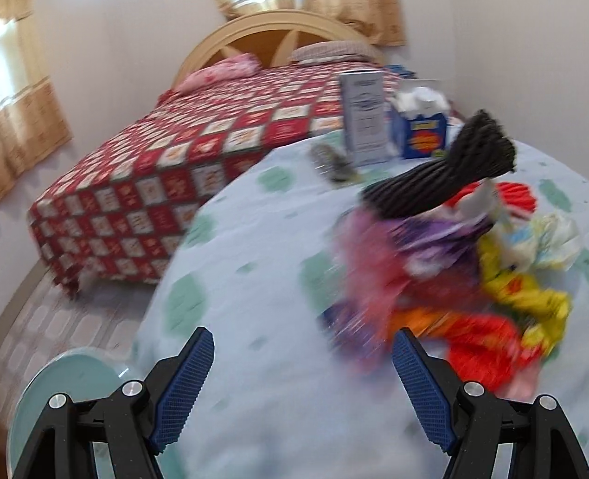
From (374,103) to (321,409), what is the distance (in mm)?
345

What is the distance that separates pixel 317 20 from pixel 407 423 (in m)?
2.62

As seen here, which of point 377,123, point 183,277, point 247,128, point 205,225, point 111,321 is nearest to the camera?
point 183,277

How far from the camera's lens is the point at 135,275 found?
98.4cm

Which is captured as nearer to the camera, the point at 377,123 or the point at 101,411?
the point at 101,411

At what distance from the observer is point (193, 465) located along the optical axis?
0.12m

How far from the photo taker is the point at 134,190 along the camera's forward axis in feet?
2.36

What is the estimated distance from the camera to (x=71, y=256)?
3.312 ft

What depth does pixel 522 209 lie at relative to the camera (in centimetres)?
22.5

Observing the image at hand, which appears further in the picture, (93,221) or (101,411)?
(93,221)

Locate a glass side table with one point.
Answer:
[66,385]

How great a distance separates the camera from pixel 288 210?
31.3cm

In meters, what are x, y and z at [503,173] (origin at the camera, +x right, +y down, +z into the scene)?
(0.136, -0.046, 0.147)

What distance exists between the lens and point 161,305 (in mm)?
238

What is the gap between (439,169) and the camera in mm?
169

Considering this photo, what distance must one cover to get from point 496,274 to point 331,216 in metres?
0.18

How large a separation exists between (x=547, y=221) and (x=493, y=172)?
0.09 m

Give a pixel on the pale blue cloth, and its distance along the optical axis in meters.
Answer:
(256, 306), 0.218 meters

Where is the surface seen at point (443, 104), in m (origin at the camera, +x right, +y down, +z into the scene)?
(0.205, -0.192, 0.329)
